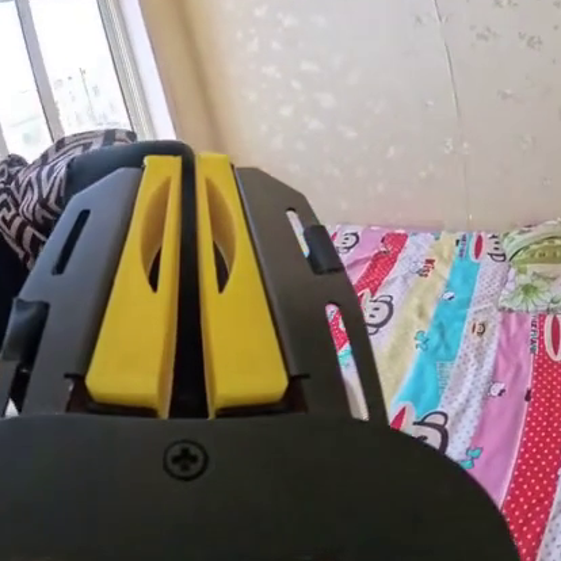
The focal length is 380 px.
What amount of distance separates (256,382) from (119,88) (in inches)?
76.26

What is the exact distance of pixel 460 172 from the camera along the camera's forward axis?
1.240 meters

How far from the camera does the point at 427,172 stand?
4.299 feet

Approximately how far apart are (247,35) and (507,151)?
44.73 inches

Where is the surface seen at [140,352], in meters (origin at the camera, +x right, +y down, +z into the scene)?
(-0.025, 0.014, 0.067)

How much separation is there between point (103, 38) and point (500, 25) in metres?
1.713

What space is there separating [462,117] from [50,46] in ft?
5.628

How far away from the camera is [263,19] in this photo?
132.0 centimetres

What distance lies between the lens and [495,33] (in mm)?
917

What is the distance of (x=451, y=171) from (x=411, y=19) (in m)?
0.527

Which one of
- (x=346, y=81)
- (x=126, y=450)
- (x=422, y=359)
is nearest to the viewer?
(x=126, y=450)

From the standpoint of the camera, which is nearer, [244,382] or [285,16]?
[244,382]

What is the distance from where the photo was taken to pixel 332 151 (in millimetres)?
1496

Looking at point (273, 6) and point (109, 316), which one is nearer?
point (109, 316)

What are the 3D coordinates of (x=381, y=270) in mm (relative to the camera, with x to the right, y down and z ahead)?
(340, -24, 1297)

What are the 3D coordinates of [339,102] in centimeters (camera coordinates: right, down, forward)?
(25.0, -65.9, 135.6)

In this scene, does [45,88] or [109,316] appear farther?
[45,88]

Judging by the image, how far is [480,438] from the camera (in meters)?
0.708

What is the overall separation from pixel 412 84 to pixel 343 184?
1.656ft

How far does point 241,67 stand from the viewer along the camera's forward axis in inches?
59.52

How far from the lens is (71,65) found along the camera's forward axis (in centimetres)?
134.7

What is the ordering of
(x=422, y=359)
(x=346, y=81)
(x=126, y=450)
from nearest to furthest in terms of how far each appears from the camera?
(x=126, y=450), (x=422, y=359), (x=346, y=81)

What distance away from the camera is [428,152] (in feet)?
4.154
